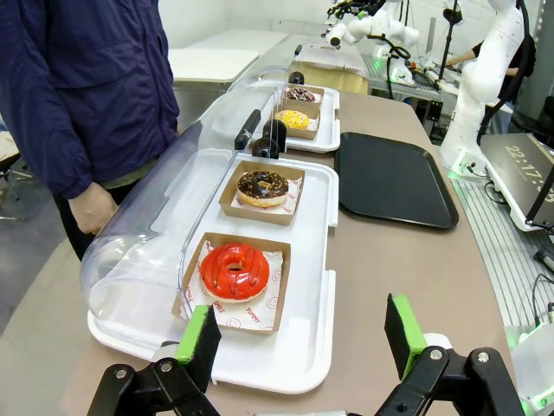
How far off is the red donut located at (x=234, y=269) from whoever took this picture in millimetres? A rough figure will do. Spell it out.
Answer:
Four hundred fourteen millimetres.
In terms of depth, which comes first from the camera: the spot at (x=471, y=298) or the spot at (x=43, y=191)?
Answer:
The spot at (x=471, y=298).
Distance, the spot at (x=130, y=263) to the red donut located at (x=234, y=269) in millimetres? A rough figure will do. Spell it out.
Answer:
One hundred seventy-eight millimetres.
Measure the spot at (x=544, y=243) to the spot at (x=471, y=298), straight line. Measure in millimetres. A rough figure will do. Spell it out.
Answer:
Six hundred twenty-three millimetres.
